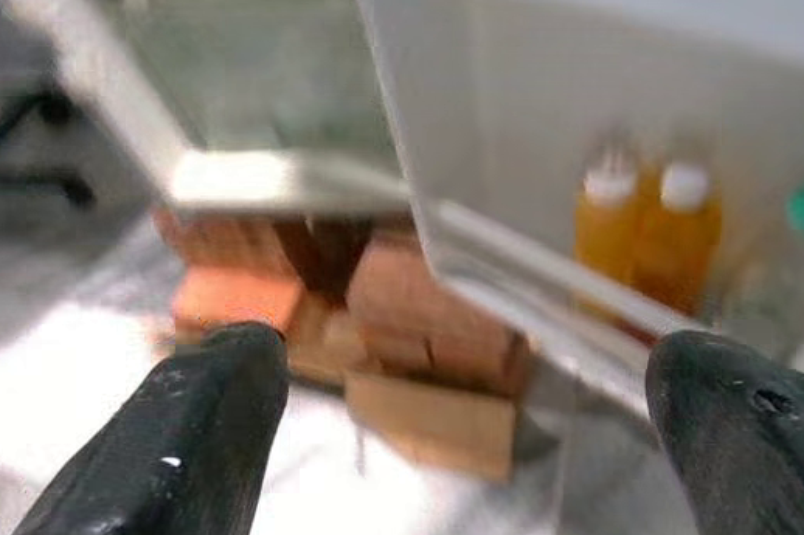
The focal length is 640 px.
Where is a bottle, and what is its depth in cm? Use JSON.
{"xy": [677, 241], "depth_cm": 43.5}
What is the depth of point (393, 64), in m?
0.441
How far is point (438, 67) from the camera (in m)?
0.457
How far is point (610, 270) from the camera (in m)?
0.487
